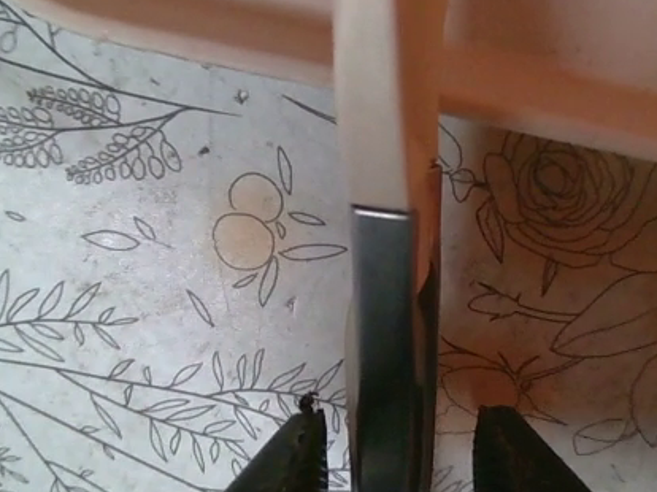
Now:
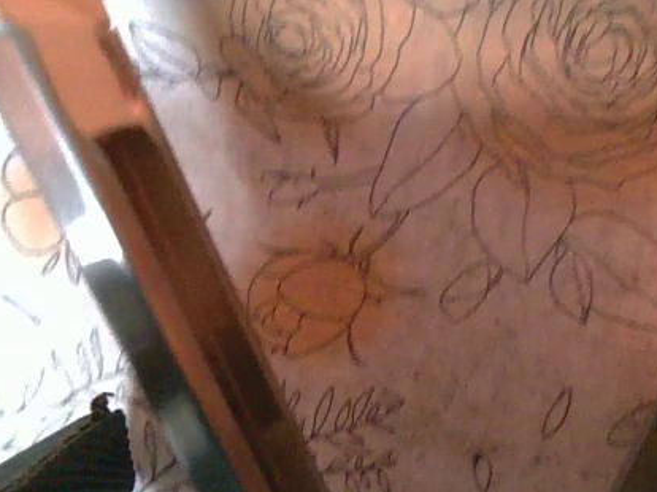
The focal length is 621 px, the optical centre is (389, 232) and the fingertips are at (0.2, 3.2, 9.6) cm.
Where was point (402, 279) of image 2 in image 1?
[552, 406]
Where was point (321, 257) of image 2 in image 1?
[492, 365]
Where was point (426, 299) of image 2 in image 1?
[564, 428]
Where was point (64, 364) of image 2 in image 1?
[222, 367]
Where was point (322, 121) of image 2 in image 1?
[547, 257]
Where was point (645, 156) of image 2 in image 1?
out of view
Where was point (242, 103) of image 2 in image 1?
[482, 214]
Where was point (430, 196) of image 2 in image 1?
[609, 353]
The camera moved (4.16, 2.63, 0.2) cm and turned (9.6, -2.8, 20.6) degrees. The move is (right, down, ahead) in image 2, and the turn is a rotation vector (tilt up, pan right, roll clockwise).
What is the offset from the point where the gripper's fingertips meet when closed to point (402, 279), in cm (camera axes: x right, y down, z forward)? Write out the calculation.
Same point in image 1: (552, 406)
Lens distortion: small
With the camera's turn undone = (552, 406) rotated by (-9.6, 2.8, -20.6) degrees = (669, 445)
Parallax in x = 669 − 402 = 267 px
Pixels from centre = 669 − 389 = 280 px
Depth = (focal length × move right − pixels from centre × move ahead) / parallax = (621 × 4.16 − 280 × 0.2) / 267 = (2583.36 − 56) / 267 = 2527.36 / 267 = 9.5 cm
Right of the camera = (x − centre x) × depth / focal length = (402 − 389) × 9.5 / 621 = 0.2 cm
Down from the camera = (y − centre y) × depth / focal length = (279 − 232) × 9.5 / 621 = 0.7 cm
Offset = (right, down, depth) − fingertips = (0.2, 0.7, 9.5) − (0.2, 3.2, 9.6) = (0.0, -2.5, -0.1) cm
Would the fingertips close on that exact spot? no
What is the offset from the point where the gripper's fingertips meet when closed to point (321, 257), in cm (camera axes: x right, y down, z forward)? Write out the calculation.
Same point in image 1: (492, 365)
Lens distortion: small
With the camera's turn undone = (492, 365) rotated by (-9.6, 2.8, -20.6) degrees = (590, 425)
Parallax in x = 590 − 321 = 269 px
Pixels from centre = 590 − 389 = 201 px
Depth = (focal length × move right − pixels from centre × move ahead) / parallax = (621 × 4.16 − 201 × 0.2) / 269 = (2583.36 − 40.2) / 269 = 2543.16 / 269 = 9.5 cm
Right of the camera = (x − centre x) × depth / focal length = (321 − 389) × 9.5 / 621 = -1.0 cm
Down from the camera = (y − centre y) × depth / focal length = (257 − 232) × 9.5 / 621 = 0.4 cm
Offset = (right, down, depth) − fingertips = (-1.0, 0.4, 9.5) − (0.2, 3.2, 9.6) = (-1.2, -2.8, -0.1) cm
Would the fingertips close on that exact spot? no
